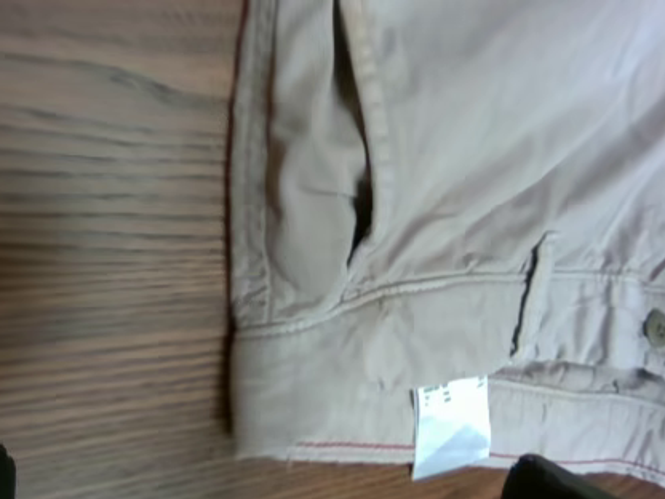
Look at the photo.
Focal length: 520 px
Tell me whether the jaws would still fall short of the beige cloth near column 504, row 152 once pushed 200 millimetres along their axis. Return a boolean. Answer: False
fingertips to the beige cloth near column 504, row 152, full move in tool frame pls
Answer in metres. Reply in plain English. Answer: The TCP reaches the beige cloth near column 504, row 152 after a tool-frame translation of 0.099 metres to the right, 0.030 metres up and 0.142 metres forward.
